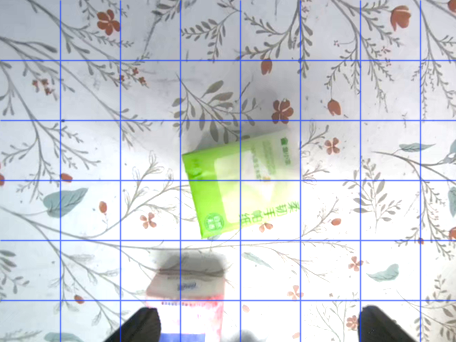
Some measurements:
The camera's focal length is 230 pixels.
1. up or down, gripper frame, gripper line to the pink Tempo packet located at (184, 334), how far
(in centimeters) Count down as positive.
6.4
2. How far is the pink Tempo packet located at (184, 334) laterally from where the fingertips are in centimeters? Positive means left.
4.7
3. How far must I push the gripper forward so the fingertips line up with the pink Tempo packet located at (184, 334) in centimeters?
3.4
